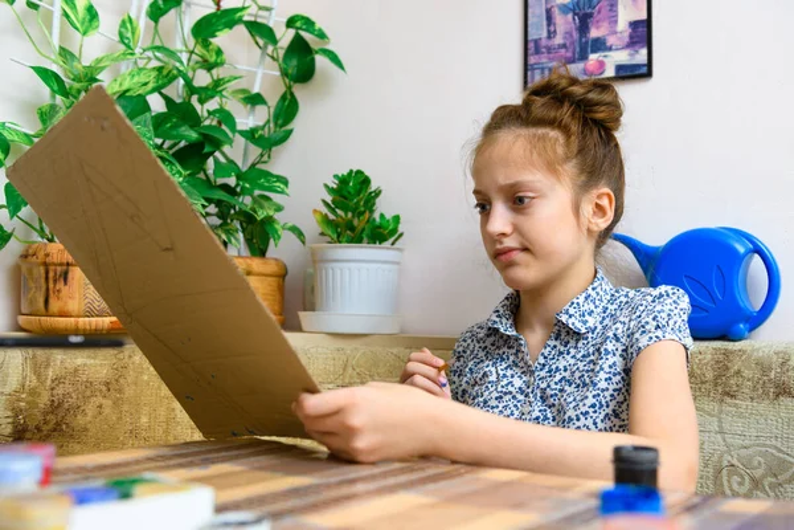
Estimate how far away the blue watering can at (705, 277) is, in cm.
141.1
